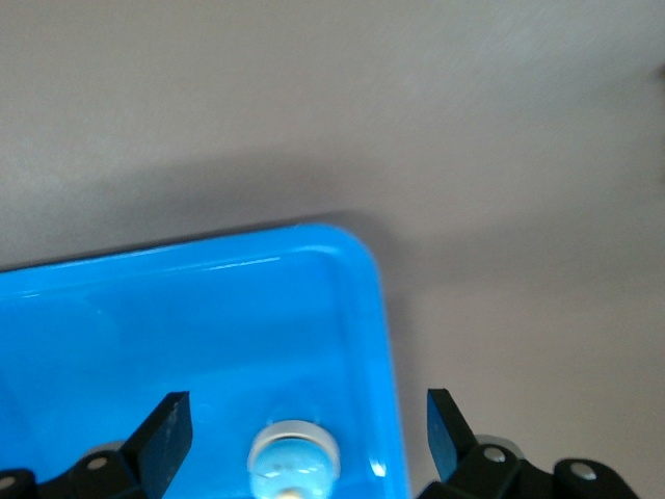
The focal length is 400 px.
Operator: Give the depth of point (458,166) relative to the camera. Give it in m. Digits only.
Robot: 0.235
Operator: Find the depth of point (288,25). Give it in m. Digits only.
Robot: 0.214
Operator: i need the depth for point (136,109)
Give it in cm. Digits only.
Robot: 22.8
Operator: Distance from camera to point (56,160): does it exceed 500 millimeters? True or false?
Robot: False.
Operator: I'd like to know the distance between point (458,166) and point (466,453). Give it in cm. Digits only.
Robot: 16.7
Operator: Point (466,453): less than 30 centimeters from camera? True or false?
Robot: True.
